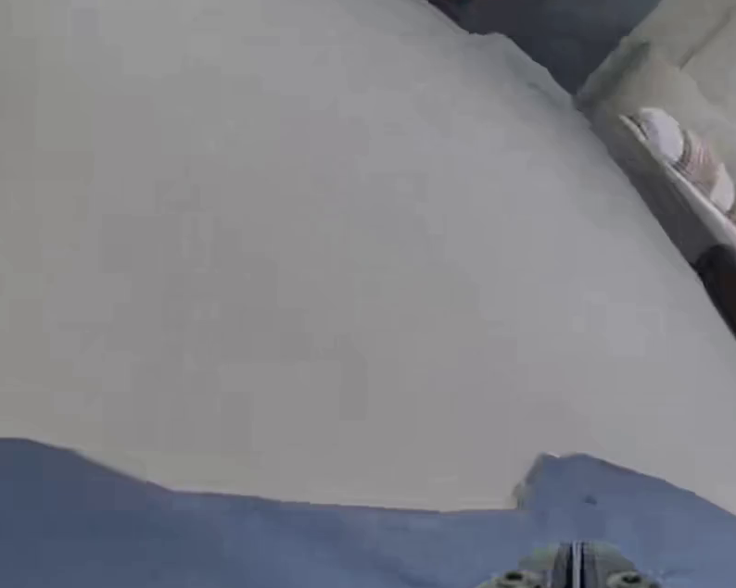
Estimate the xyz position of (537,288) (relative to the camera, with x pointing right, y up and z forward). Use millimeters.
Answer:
(145, 6, 441)

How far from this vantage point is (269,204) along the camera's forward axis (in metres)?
0.32

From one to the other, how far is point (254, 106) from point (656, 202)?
7.352 feet

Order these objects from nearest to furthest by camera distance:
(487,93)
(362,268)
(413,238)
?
(362,268) < (413,238) < (487,93)

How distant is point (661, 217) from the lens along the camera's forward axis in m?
2.07

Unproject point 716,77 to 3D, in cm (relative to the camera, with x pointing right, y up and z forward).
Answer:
(211.2, 149.8, 271.8)

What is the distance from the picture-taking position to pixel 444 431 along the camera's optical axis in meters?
0.27

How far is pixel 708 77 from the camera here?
8.937 ft

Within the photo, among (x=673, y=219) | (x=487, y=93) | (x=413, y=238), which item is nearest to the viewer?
(x=413, y=238)

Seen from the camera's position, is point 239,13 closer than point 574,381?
No

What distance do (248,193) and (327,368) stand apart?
122 mm

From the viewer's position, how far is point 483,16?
8.653ft

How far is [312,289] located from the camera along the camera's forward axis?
0.953 feet

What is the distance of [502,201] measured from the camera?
53.3cm

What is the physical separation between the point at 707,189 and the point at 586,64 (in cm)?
106.4

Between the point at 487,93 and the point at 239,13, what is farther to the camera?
the point at 487,93

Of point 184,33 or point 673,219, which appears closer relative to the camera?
point 184,33

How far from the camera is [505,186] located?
1.879 feet

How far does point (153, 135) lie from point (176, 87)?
0.216 feet

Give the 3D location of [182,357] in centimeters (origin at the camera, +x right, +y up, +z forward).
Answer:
(-8.0, -2.5, 22.1)

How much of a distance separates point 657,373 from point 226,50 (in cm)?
50.6

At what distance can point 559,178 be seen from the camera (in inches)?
29.15

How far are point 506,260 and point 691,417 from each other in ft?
0.83
